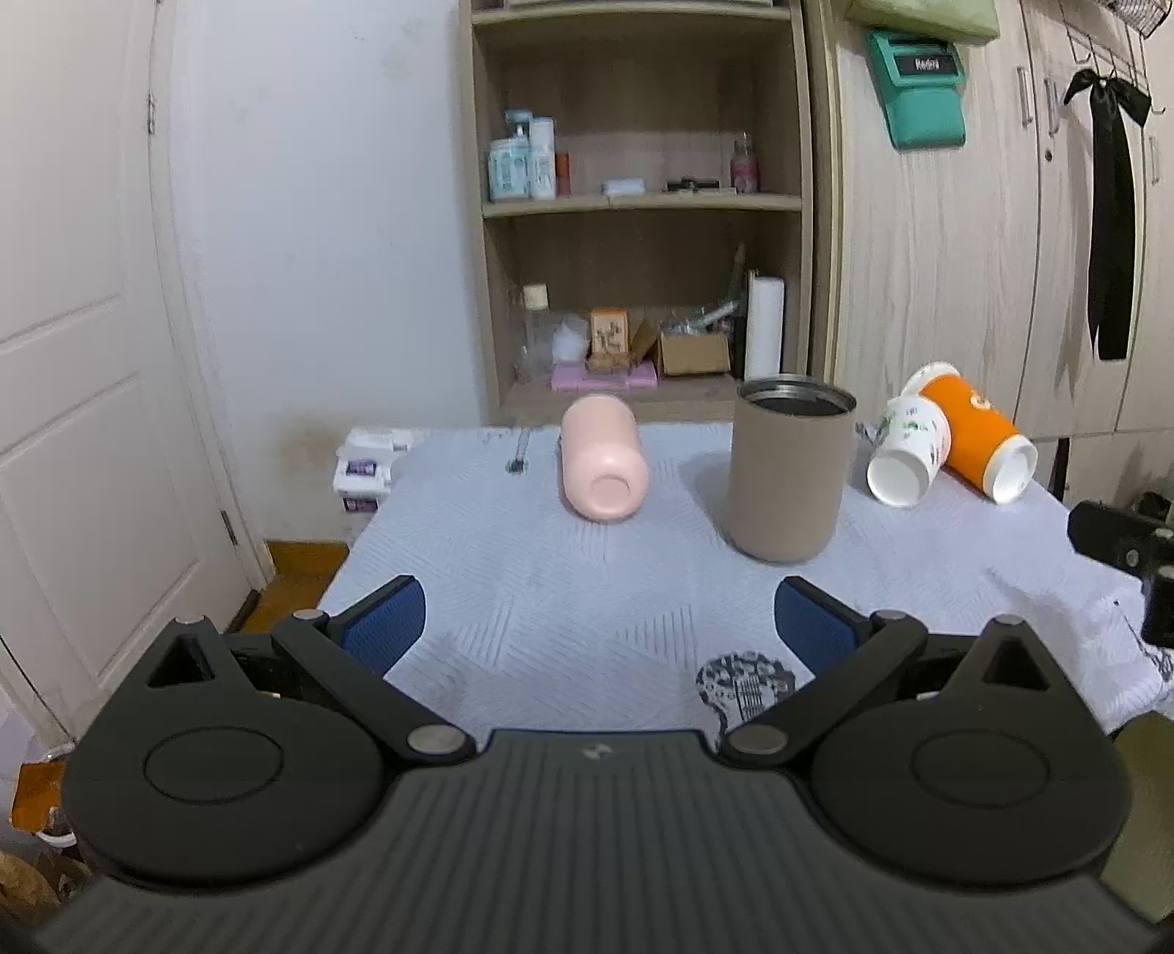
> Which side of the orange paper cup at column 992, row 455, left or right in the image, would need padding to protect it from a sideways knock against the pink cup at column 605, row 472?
Left.
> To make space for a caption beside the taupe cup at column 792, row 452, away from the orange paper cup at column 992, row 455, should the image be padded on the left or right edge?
Left.
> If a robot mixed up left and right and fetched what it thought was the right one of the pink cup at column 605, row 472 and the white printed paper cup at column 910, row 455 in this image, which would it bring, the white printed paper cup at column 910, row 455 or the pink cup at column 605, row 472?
The pink cup.
